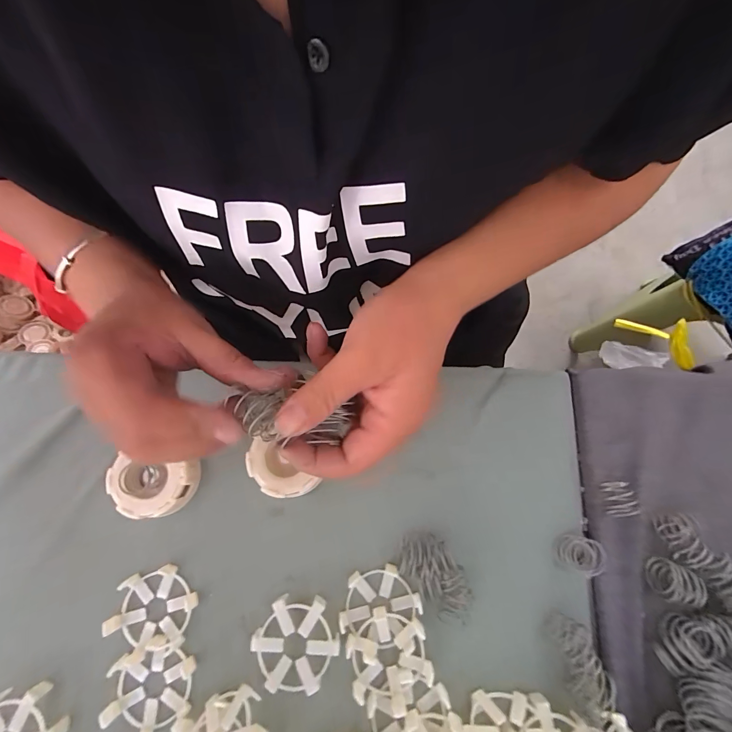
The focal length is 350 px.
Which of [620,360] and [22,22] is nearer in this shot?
[22,22]

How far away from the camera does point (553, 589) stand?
260mm

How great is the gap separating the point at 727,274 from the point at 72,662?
3.106ft

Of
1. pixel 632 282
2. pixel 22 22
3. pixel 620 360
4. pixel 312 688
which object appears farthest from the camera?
pixel 632 282

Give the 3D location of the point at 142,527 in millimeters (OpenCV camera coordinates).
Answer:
(-177, 128, 275)

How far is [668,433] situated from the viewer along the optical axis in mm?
282

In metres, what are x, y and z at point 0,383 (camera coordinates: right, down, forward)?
(-0.317, 0.015, 0.301)

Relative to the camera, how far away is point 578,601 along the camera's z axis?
25.6 centimetres

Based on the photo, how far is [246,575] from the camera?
0.27 m

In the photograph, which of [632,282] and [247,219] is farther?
[632,282]

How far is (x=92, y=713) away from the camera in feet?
0.78

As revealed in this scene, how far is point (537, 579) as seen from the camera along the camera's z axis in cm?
26.2

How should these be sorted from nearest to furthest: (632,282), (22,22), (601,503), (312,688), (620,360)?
1. (22,22)
2. (312,688)
3. (601,503)
4. (620,360)
5. (632,282)

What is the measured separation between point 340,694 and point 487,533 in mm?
156

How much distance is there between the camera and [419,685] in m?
0.25

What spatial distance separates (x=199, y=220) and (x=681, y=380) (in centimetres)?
39.2

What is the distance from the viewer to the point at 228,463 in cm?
28.2

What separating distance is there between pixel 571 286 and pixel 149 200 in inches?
47.90

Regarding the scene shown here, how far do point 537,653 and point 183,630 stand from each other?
256 millimetres

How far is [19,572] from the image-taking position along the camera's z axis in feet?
0.89

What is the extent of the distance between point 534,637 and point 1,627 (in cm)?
39.4

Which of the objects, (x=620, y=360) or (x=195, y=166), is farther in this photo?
(x=620, y=360)

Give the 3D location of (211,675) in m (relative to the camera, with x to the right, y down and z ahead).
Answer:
(-0.111, 0.222, 0.249)
